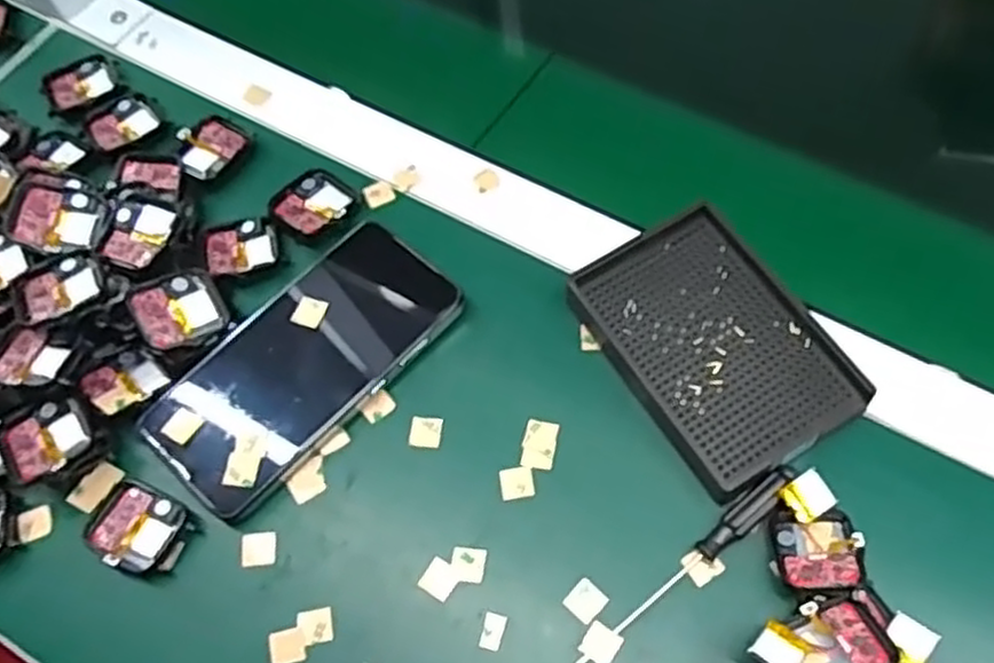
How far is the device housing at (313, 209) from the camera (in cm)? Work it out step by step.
Edge pixels: (284, 229), (342, 182)
Real size ≈ 4.2 cm
Size in the image = √((342 − 284)² + (229 − 182)²) = 75 px
Focal length ≈ 810 px
Distance from the camera = focal length × real size / size in the image = 810 × 4.2 / 75 = 45.4 cm
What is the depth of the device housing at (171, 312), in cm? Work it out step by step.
Edge pixels: (137, 330), (219, 291)
Real size ≈ 4.7 cm
Size in the image = √((219 − 137)² + (330 − 291)²) = 91 px
Distance from the camera = focal length × real size / size in the image = 810 × 4.7 / 91 = 41.8 cm
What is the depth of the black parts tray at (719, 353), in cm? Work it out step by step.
Edge pixels: (639, 234), (804, 451)
Real size ≈ 13.8 cm
Size in the image = √((804 − 639)² + (451 − 234)²) = 273 px
Distance from the camera = focal length × real size / size in the image = 810 × 13.8 / 273 = 40.9 cm
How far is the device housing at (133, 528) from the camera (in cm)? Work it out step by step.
Edge pixels: (97, 509), (181, 553)
Real size ≈ 4.5 cm
Size in the image = √((181 − 97)² + (553 − 509)²) = 95 px
Distance from the camera = focal length × real size / size in the image = 810 × 4.5 / 95 = 38.4 cm
